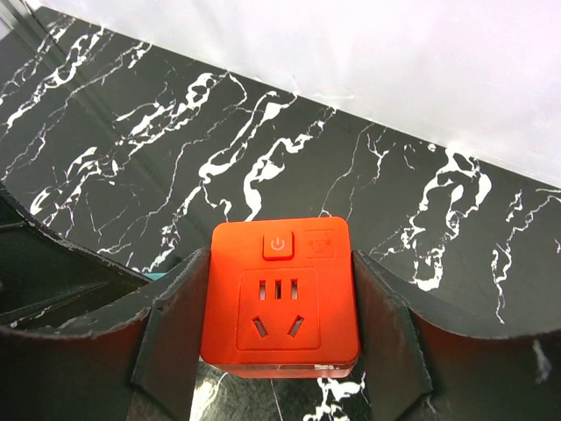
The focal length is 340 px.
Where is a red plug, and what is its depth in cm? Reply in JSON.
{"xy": [280, 303], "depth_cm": 13.0}
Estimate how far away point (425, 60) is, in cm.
21.2
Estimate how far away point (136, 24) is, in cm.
34.5
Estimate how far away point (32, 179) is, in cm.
30.0
